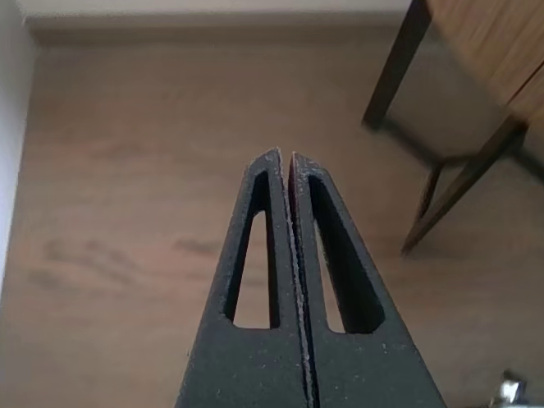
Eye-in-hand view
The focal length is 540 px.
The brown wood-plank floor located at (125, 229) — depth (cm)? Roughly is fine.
85cm.
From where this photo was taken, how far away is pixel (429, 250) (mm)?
868mm.
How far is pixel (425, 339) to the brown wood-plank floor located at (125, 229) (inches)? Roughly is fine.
19in.
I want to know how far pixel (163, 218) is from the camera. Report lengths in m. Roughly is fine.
0.86m.
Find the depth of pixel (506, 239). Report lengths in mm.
880mm.
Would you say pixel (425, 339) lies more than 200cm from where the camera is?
No.
